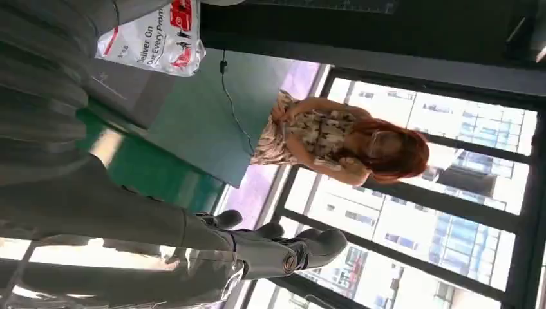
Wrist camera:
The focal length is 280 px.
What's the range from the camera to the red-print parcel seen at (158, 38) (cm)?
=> ~32.7 centimeters
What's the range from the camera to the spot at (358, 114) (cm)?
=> ~118.6 centimeters
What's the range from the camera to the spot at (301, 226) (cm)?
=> ~273.3 centimeters
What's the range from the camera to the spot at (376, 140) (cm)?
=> ~109.1 centimeters
